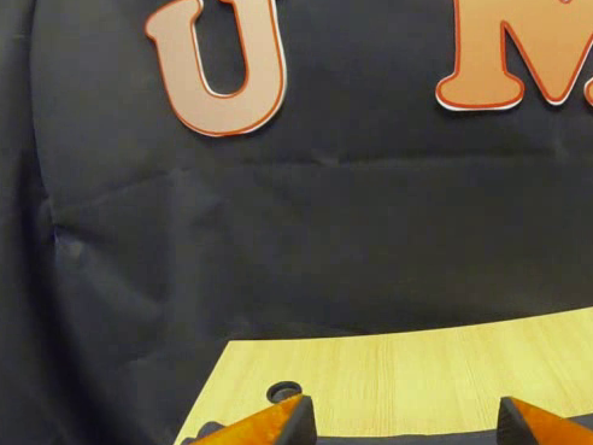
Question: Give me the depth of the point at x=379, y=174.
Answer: 53.5 centimetres

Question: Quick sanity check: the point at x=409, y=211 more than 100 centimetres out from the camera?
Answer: no

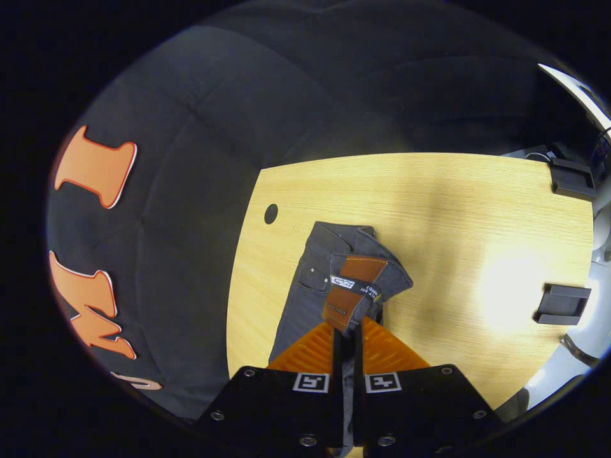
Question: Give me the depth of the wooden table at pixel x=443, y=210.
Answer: 22.3 centimetres

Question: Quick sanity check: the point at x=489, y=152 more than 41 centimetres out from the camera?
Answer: yes

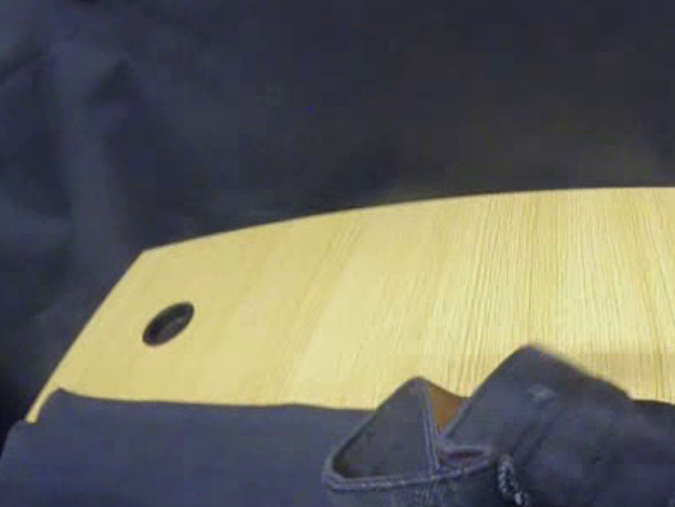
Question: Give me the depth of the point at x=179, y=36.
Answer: 48.2 centimetres

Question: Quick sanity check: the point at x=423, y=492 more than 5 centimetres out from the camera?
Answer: yes

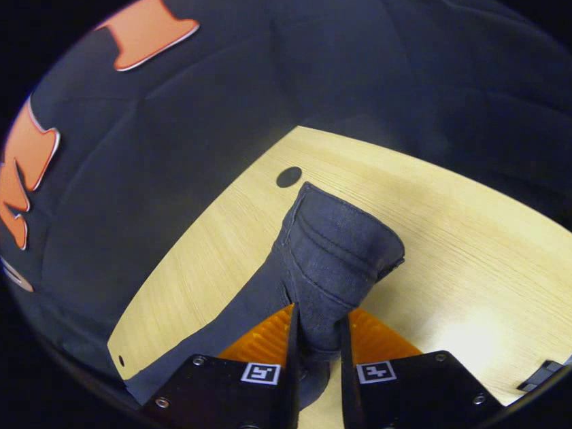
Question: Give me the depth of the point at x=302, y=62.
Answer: 38.5 centimetres

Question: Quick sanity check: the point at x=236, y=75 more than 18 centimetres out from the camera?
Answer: yes

